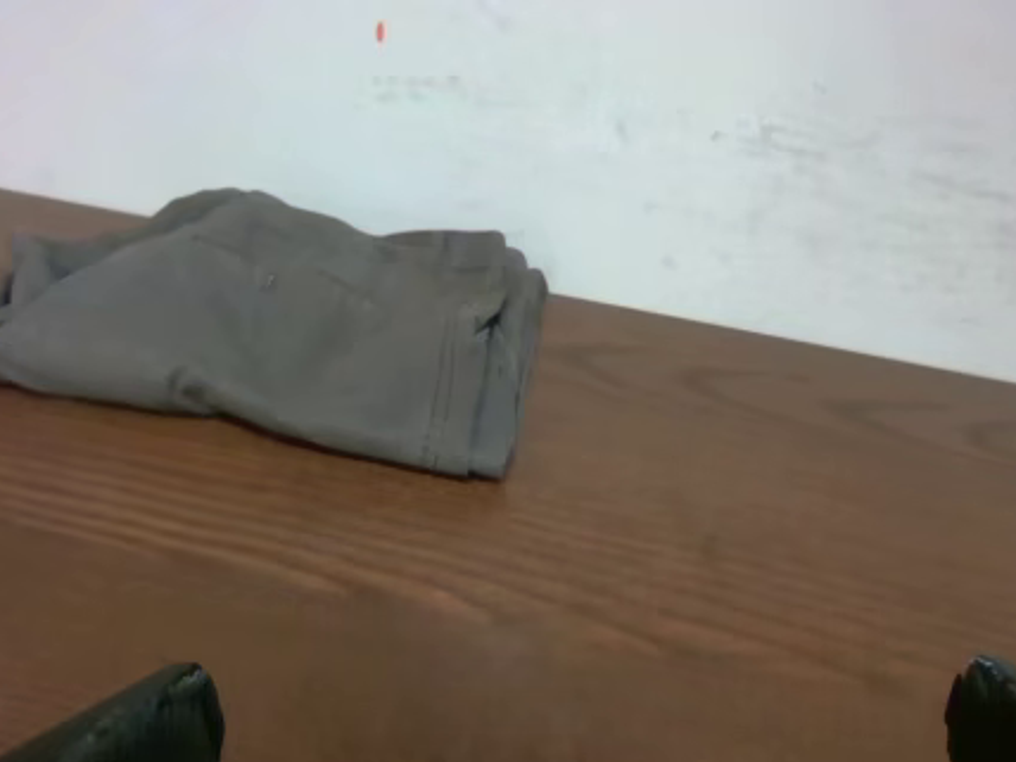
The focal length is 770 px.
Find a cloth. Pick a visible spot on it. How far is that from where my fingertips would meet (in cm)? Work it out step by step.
Where the fingertips would meet: pixel (580, 702), depth: about 9.5 cm
Cloth: pixel (283, 321), depth: about 43.2 cm
Ahead = object depth - fingertip depth = 43.2 - 9.5 = 33.7 cm
Right of the fingertips: about -17.0 cm
Down from the fingertips: about -9.4 cm
Total distance = sqrt(ahead^2 + right^2 + down^2) = sqrt(33.7^2 + (-17.0)^2 + (-9.4)^2) = 38.9 cm
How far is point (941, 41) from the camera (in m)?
0.496
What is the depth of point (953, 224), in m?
0.555
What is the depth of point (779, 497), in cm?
43.1
